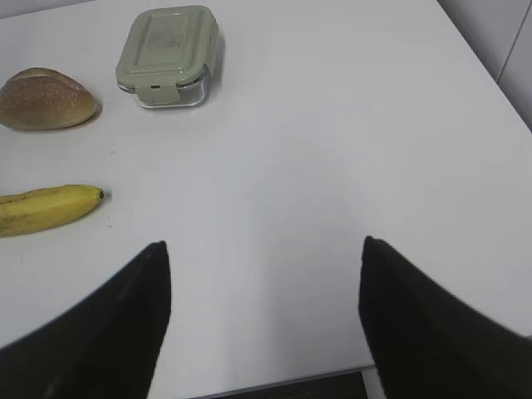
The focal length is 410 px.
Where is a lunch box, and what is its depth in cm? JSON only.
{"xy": [168, 55], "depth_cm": 44.9}
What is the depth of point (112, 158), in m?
0.447
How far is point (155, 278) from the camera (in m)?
0.105
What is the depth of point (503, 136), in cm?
40.8
